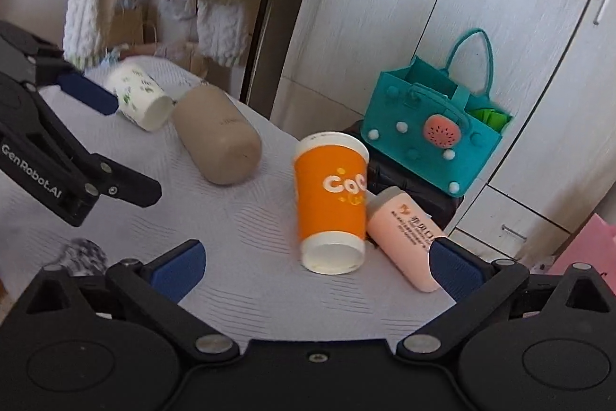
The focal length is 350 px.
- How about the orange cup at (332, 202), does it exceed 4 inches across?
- No.
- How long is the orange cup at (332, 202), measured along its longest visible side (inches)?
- The real-world length of the orange cup at (332, 202) comes to approximately 6.0 inches.
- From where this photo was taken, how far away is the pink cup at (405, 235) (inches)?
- The distance between the lens and the pink cup at (405, 235) is 13.8 inches.
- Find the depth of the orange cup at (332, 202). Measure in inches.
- The depth of the orange cup at (332, 202) is 13.2 inches.
